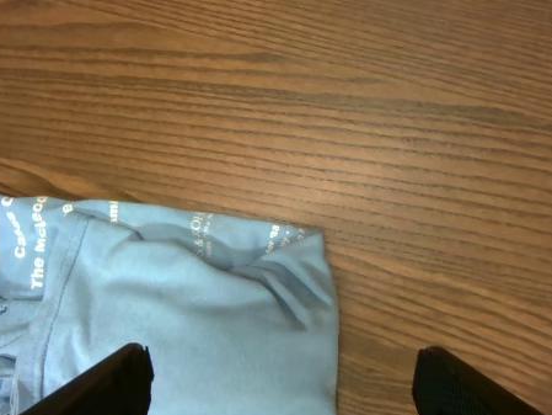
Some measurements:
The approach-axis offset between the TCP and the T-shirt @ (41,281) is 15cm.
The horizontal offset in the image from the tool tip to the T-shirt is 16cm to the left.
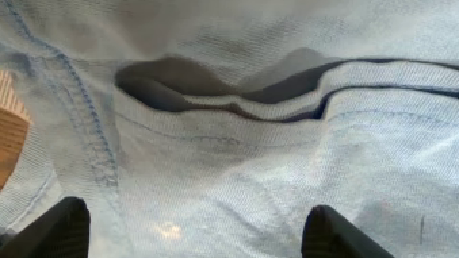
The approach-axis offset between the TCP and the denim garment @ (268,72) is 4cm.
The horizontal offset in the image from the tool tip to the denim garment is 2cm to the right.
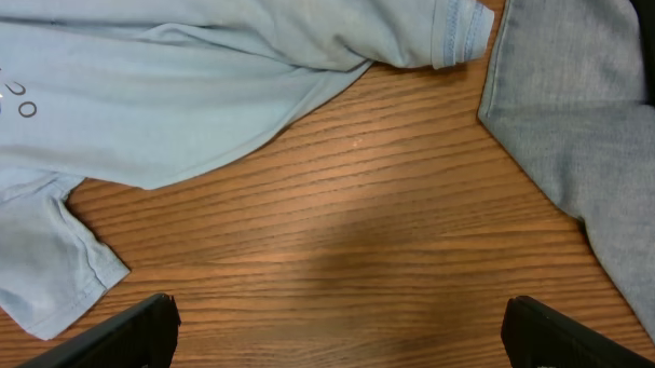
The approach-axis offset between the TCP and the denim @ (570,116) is 18cm.
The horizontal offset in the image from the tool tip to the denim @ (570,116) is 17cm to the right.
